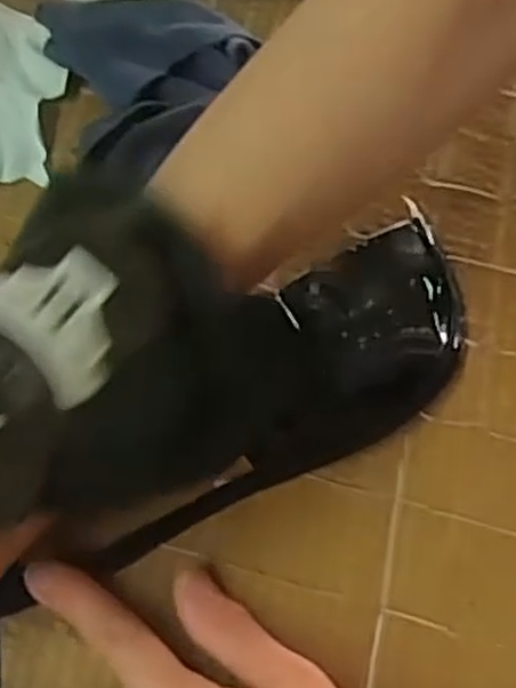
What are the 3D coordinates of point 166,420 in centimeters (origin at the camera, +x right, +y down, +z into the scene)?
(-3.0, 2.5, 27.2)

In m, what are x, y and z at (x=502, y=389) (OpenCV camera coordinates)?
(0.106, 0.019, 0.364)

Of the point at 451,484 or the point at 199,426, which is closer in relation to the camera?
the point at 199,426

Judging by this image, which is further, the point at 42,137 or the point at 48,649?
the point at 42,137

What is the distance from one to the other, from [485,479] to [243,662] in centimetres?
12.5

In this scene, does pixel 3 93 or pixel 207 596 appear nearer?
pixel 207 596

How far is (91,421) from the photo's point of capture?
265mm

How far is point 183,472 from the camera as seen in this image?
27.6 centimetres

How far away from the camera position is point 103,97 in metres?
0.408

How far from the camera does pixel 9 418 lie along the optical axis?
0.852 feet

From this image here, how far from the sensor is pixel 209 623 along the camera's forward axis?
0.300 metres

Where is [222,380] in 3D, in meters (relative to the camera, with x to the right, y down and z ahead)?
(-0.012, 0.012, 0.276)

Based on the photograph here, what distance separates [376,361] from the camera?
0.355 m

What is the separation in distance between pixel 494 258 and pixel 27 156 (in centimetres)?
22.9

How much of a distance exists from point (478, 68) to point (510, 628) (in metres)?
0.206

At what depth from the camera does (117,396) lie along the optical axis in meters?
0.267

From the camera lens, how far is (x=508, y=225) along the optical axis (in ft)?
1.313

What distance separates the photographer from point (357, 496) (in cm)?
34.0

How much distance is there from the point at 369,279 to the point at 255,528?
0.117m

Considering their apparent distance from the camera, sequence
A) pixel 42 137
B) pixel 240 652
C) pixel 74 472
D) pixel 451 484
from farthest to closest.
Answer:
pixel 42 137 > pixel 451 484 > pixel 240 652 > pixel 74 472

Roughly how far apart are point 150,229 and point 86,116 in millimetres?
169

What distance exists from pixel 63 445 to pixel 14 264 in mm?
63

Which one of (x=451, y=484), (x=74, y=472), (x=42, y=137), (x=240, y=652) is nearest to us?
(x=74, y=472)
